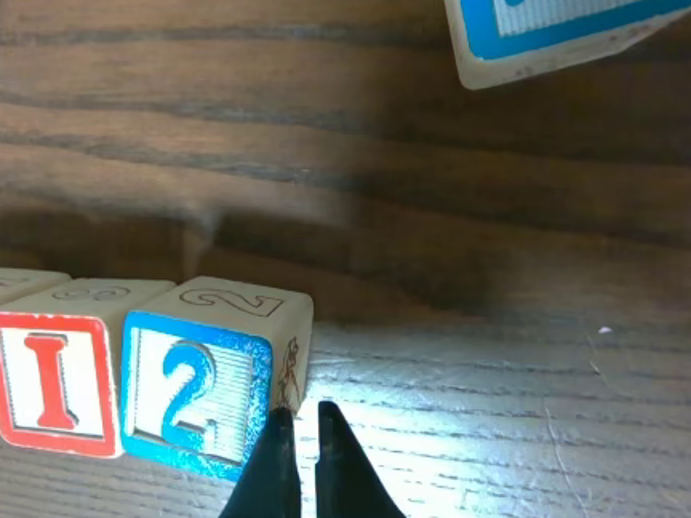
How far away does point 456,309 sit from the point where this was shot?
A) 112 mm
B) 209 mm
A
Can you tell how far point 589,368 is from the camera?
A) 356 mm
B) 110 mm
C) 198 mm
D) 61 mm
B
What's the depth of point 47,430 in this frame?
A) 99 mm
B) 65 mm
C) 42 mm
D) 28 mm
A
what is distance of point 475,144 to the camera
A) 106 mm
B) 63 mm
A
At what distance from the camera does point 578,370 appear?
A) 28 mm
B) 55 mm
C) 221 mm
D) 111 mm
D
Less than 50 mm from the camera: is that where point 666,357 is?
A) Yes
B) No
B
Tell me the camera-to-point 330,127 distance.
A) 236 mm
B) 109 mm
B
